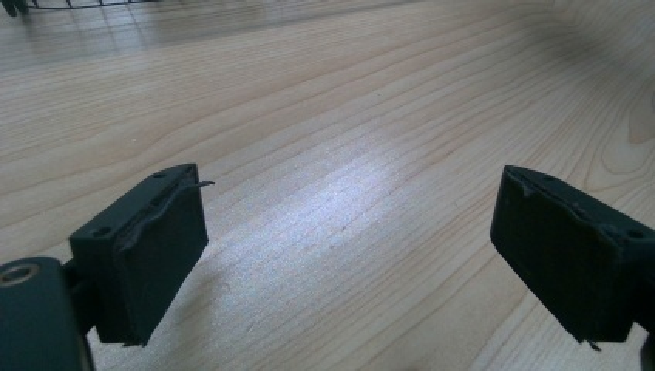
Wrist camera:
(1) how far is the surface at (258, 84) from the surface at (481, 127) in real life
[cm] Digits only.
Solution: 12.5
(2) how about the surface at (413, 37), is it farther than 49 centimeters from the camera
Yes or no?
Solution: No.
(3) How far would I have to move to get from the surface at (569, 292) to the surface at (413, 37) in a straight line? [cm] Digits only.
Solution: 19.5
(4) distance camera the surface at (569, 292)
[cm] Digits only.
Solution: 7.0
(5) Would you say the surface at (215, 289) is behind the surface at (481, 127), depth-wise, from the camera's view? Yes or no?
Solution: No.
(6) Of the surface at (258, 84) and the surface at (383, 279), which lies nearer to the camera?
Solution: surface at (383, 279)
